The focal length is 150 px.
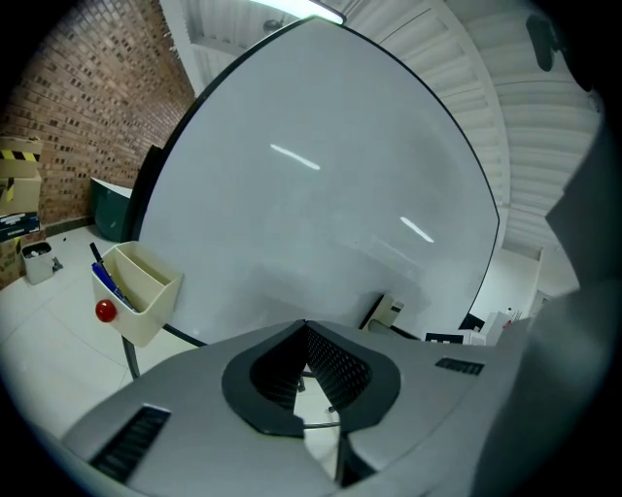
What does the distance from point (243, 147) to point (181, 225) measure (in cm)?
17.1

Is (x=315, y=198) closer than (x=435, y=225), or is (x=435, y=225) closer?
(x=315, y=198)

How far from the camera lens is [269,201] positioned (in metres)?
0.228

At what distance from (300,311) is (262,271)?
4.43 inches

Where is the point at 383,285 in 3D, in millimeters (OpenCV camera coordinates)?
(171, 101, 305)

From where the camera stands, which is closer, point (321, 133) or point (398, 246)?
point (321, 133)

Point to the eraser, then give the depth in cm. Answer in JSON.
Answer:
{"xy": [389, 313], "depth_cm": 25.4}

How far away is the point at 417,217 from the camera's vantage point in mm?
288

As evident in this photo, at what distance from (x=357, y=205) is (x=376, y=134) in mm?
153

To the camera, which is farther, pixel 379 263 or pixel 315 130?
pixel 379 263

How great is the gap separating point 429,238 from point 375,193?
19.9 centimetres

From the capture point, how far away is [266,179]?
22.2 centimetres

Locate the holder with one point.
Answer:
[137, 289]

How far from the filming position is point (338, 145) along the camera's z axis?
22.9 centimetres

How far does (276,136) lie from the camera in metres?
0.211

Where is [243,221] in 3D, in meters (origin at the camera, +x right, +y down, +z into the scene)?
(-0.105, -0.033, 0.225)

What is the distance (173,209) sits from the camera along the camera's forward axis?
19.9 centimetres

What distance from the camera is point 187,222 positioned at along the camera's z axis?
0.208 metres

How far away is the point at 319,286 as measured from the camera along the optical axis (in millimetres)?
274
